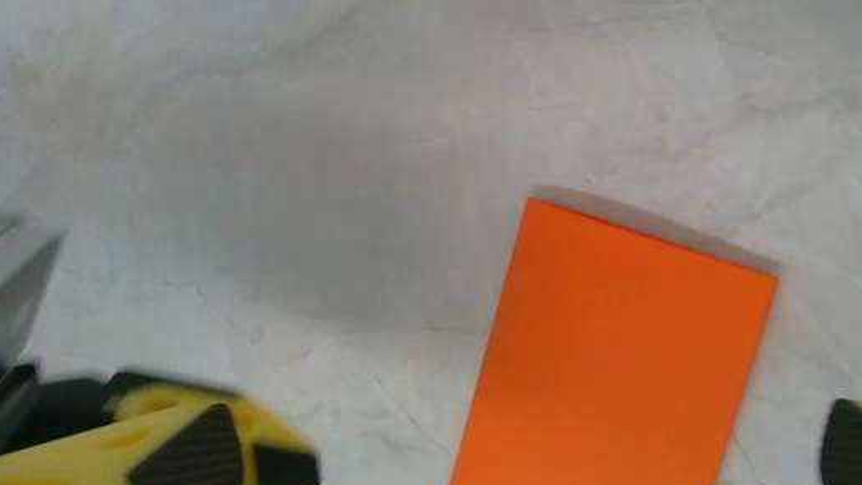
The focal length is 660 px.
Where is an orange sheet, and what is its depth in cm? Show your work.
Location: (622, 345)
Opposite edges: (476, 391), (721, 459)
Apparent size = √((721 - 476)² + (459 - 391)²) = 254 px
Actual size ≈ 9.6 cm
Depth = focal length × actual size / apparent size = 660 × 9.6 / 254 = 24.9 cm
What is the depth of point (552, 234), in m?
0.250
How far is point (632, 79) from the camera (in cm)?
23.8
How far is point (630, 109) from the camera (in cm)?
23.8
